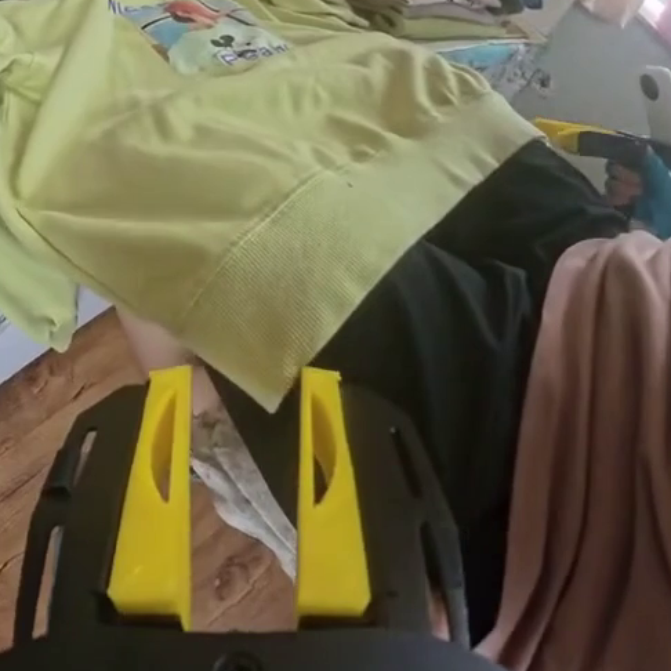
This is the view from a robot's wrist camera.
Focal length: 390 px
How far is the surface at 554,345 from where the picture was taken? 20.1cm.
Camera distance of the surface at 78,119? 22.3cm.
Between the surface at 479,529 and the surface at 354,508, which is nearer the lens? The surface at 354,508.
Would the surface at 100,249 be farther from the viewpoint than the surface at 436,104? No.
Taking depth into account, what's the distance between the surface at 479,529 and the surface at 78,119? 36.3cm.
What is the Euclidean distance between the surface at 402,199 and the surface at 554,345? 11.7cm.
